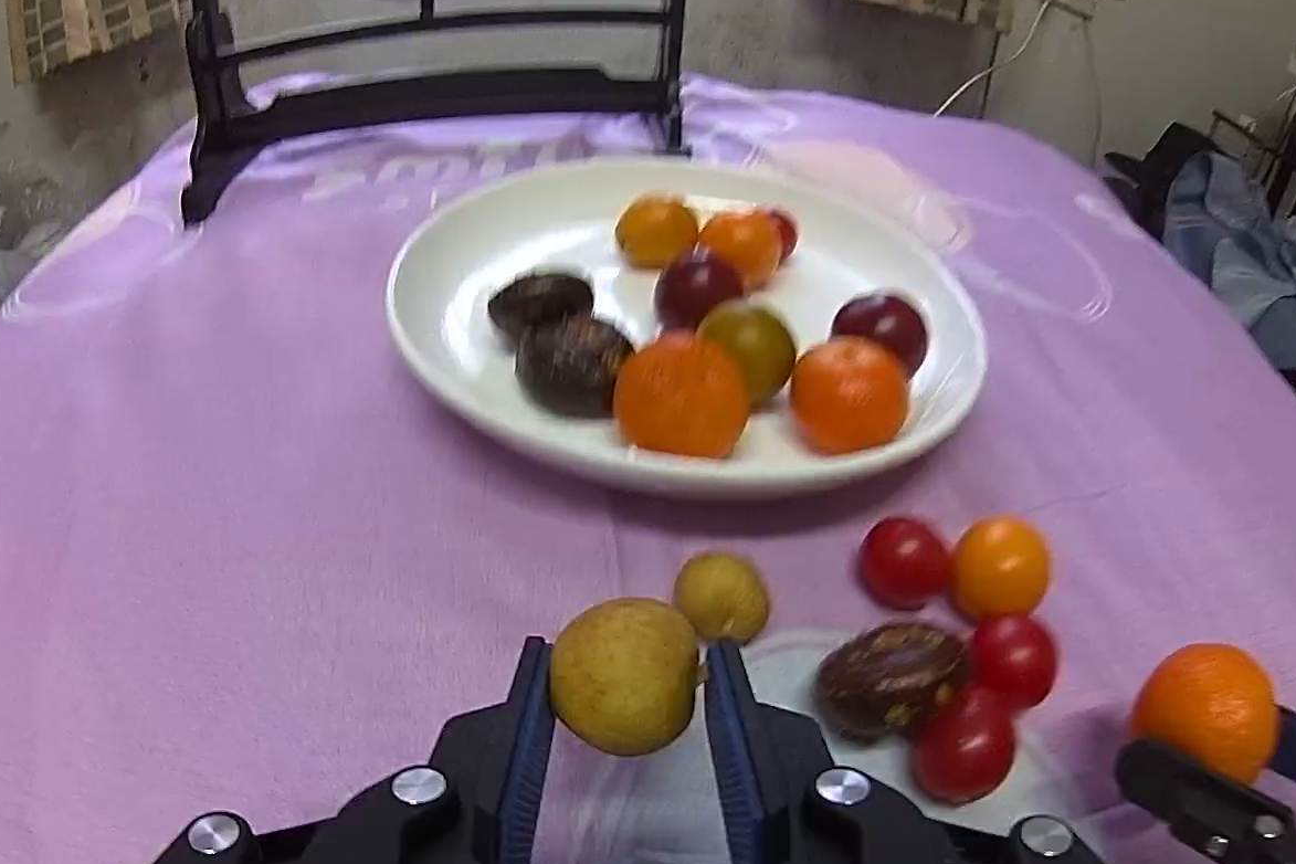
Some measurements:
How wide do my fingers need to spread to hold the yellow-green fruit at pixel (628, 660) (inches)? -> 1.0 in.
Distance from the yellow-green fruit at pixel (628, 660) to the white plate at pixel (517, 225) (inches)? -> 10.9 in.
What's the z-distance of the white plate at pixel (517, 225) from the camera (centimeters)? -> 32.7 cm.
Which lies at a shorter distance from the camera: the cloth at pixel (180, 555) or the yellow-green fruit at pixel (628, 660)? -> The yellow-green fruit.
